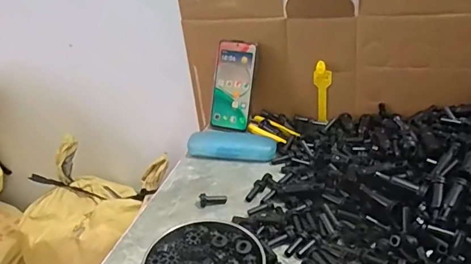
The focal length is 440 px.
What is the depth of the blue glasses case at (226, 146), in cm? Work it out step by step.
Opposite edges: (187, 143), (276, 149)
Actual size parallel to the image plane ≈ 15.2 cm
Apparent size = sqrt((276 - 187)^2 + (149 - 143)^2) = 89 px
Distance from the camera = focal length * actual size / apparent size = 440 * 15.2 / 89 = 75.1 cm
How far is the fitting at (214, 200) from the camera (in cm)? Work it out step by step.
Opposite edges: (199, 202), (227, 197)
Actual size parallel to the image plane ≈ 4.1 cm
Apparent size = sqrt((227 - 199)^2 + (202 - 197)^2) = 28 px
Distance from the camera = focal length * actual size / apparent size = 440 * 4.1 / 28 = 64.4 cm
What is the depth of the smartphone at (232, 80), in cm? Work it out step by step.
Opposite edges: (237, 40), (226, 129)
Actual size parallel to the image plane ≈ 16.6 cm
Apparent size = sqrt((237 - 226)^2 + (129 - 40)^2) = 90 px
Distance from the camera = focal length * actual size / apparent size = 440 * 16.6 / 90 = 81.2 cm
